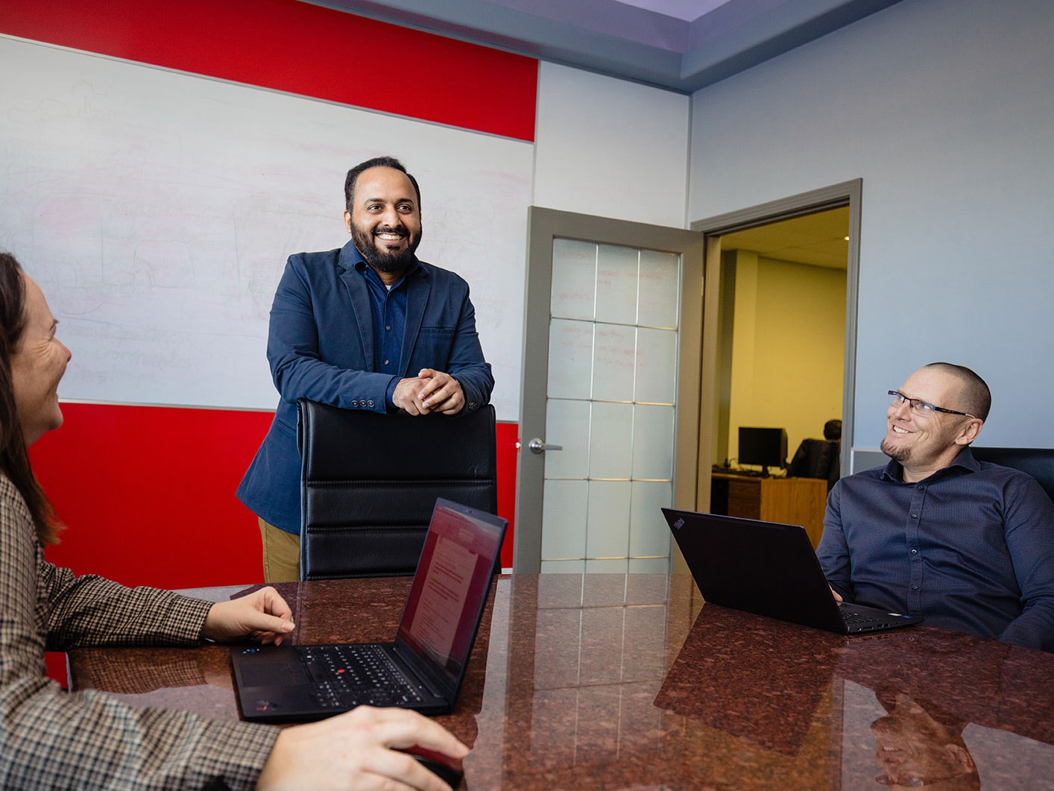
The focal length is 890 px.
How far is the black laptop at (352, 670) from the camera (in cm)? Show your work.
Edge pixels: (241, 715), (505, 522)
Physical size: about 36.8 cm
Size in pixels = sqrt((505 - 241)^2 + (715 - 522)^2) = 327 px
Distance = focal length * physical size / size in pixels = 890 * 36.8 / 327 = 100.2 cm
